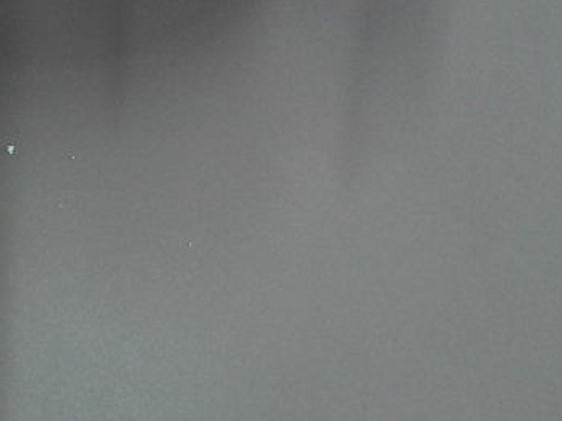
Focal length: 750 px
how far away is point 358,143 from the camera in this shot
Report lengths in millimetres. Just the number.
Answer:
324
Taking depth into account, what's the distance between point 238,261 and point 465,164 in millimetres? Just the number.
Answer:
107
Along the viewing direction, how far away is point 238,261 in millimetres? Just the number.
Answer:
321
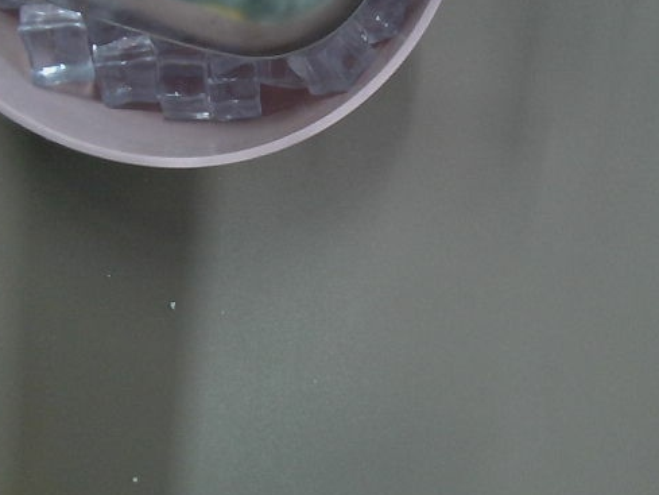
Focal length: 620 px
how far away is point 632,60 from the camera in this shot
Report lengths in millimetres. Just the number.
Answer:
304
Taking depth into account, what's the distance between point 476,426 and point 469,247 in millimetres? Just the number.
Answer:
101
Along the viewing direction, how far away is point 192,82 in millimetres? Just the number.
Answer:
259
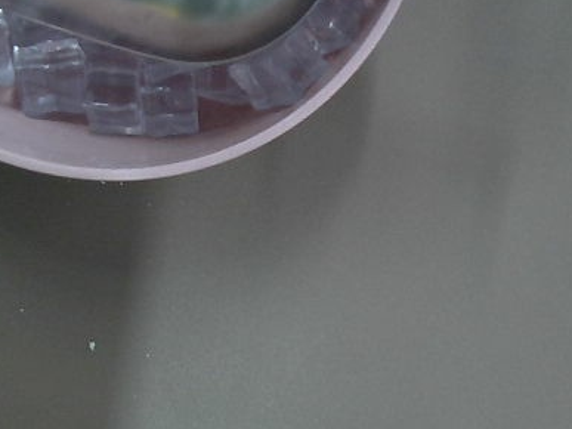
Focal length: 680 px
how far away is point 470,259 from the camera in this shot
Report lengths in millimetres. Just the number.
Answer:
318
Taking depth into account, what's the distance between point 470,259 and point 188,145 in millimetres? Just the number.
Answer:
148
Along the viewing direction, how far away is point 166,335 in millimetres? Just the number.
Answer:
319
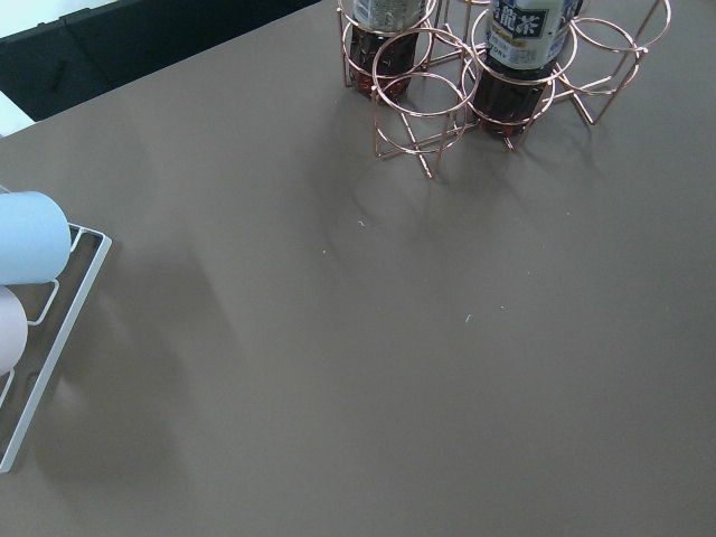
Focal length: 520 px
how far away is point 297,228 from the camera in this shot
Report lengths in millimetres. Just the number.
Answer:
507
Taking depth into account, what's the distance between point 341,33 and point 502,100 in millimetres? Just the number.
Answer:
181
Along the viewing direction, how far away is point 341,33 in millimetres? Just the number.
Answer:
530
